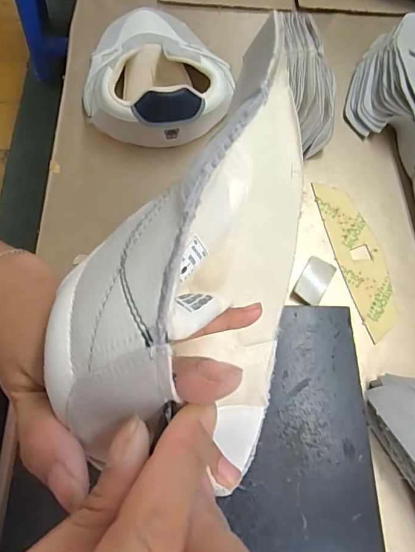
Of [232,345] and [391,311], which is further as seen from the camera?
[391,311]

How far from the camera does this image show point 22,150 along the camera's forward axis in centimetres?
129.7

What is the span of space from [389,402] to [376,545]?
0.365 feet

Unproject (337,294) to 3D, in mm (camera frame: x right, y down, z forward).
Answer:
(141, 19, 446)

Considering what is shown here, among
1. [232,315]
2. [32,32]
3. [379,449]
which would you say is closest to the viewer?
[232,315]

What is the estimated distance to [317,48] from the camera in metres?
0.489

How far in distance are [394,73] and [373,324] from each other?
1.008ft

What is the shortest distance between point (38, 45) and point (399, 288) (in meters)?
1.345

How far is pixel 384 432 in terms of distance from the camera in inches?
15.43

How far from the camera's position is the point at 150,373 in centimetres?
13.0

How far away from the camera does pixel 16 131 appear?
4.337 ft

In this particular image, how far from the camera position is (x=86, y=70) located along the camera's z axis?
1.717 ft

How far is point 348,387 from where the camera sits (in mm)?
391

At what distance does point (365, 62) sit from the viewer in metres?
0.543

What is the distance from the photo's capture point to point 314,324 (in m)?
0.409

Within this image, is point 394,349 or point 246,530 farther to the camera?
point 394,349

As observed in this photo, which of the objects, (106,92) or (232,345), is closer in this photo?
(232,345)

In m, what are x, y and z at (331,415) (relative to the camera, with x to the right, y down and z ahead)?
(0.112, 0.125, 0.382)

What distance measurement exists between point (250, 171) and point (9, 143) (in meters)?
1.285

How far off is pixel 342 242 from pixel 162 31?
367 mm

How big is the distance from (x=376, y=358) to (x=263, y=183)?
24.7 cm

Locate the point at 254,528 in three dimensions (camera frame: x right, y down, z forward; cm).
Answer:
(3.8, 20.3, 35.1)

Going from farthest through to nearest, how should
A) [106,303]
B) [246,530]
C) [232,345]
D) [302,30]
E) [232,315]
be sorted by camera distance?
[302,30] → [246,530] → [232,345] → [232,315] → [106,303]
